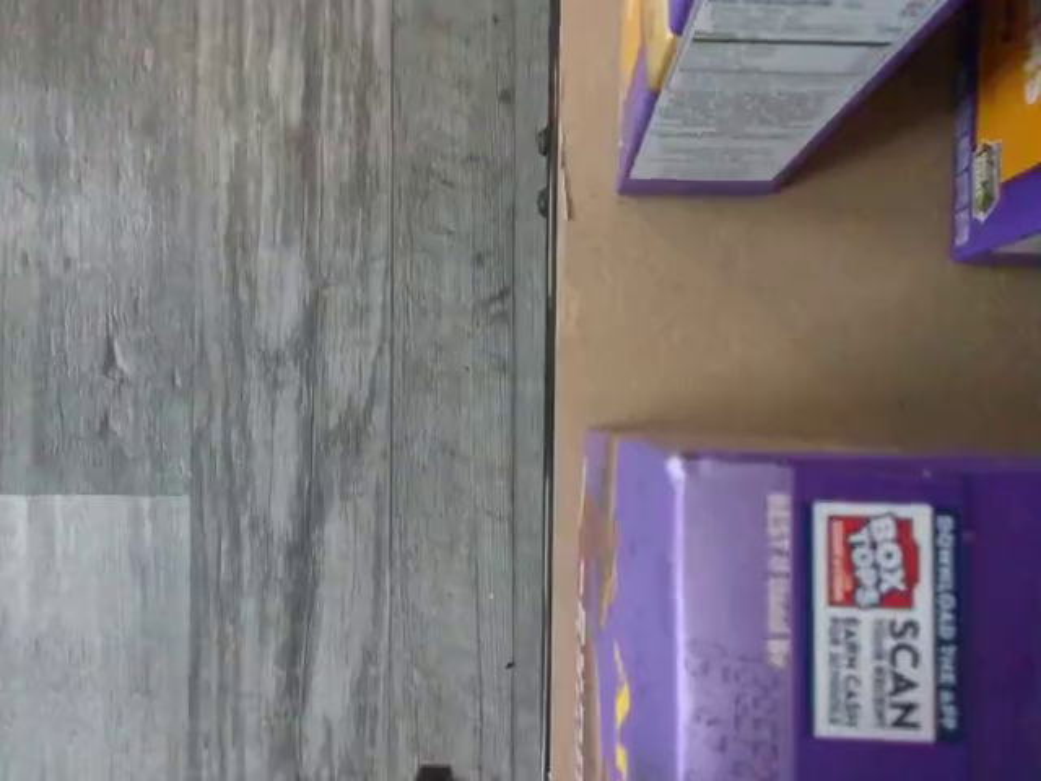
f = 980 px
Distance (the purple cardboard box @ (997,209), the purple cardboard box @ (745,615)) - 21.1 centimeters
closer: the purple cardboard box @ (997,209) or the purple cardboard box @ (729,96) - the purple cardboard box @ (729,96)
